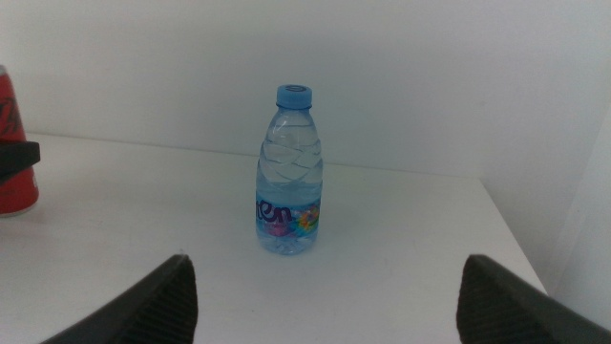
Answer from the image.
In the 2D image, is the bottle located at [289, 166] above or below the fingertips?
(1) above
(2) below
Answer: (1) above
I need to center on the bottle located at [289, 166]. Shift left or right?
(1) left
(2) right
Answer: (1) left
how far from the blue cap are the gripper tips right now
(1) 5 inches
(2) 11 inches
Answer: (2) 11 inches
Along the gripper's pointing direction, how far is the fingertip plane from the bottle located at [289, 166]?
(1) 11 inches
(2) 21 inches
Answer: (1) 11 inches
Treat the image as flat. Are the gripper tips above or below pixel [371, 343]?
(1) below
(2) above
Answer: (2) above
